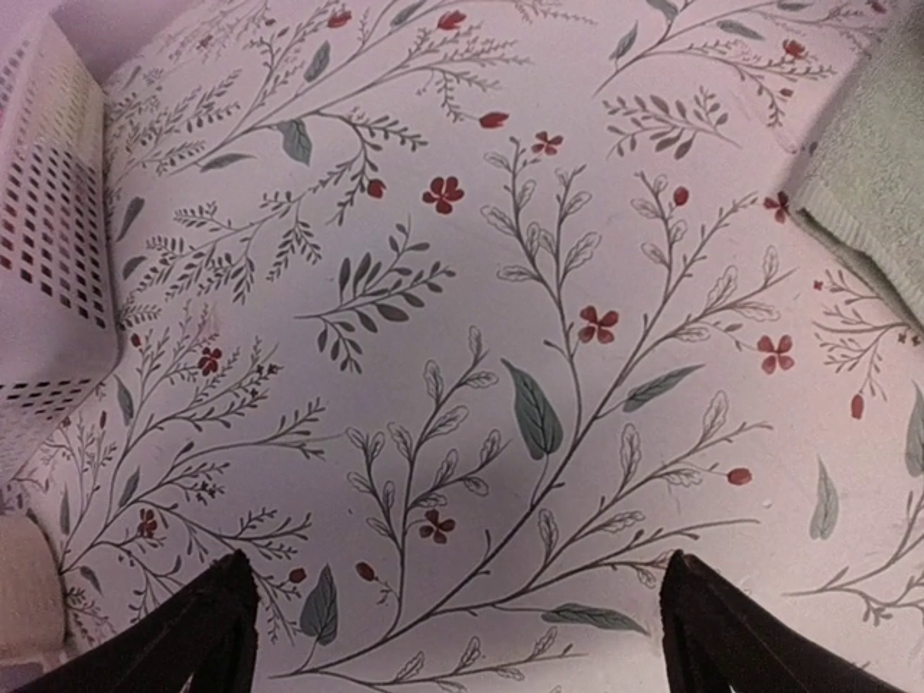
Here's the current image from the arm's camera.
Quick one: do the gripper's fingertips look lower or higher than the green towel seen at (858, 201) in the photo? lower
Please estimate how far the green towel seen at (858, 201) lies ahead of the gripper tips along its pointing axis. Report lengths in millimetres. 77 mm
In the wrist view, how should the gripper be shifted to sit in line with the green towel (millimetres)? 142 mm to the right; 75 mm up
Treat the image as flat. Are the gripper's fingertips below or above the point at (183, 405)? below
